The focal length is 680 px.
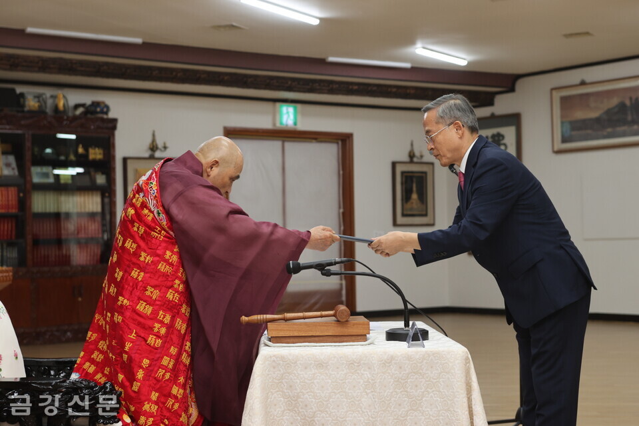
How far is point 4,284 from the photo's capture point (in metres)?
3.55

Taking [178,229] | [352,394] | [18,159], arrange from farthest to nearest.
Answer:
[18,159]
[178,229]
[352,394]

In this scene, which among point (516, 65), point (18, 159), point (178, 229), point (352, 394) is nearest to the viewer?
point (352, 394)

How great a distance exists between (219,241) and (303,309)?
6.42m

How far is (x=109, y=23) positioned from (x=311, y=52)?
86.3 inches

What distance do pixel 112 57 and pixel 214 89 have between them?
149 cm

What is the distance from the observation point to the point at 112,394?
6.90 feet

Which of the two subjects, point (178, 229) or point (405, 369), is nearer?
point (405, 369)

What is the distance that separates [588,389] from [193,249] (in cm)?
339

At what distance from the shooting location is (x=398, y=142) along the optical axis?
30.5 feet

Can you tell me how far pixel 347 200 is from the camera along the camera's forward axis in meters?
8.94

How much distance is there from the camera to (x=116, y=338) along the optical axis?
2.44 m

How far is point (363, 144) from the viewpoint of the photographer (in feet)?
29.8

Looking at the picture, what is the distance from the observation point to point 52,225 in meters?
7.04

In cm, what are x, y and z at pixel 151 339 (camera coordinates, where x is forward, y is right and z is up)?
(242, -60, -45)

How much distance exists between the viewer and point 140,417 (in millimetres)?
2363

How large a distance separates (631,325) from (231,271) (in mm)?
6559

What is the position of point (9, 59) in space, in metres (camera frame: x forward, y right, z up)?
(6.41, -2.91, 1.44)

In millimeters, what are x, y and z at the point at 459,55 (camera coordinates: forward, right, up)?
(7621, 1566, 1763)

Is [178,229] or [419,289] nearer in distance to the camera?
[178,229]

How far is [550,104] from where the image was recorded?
8.49 m

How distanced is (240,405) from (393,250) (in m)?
0.80

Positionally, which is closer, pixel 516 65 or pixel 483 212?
pixel 483 212
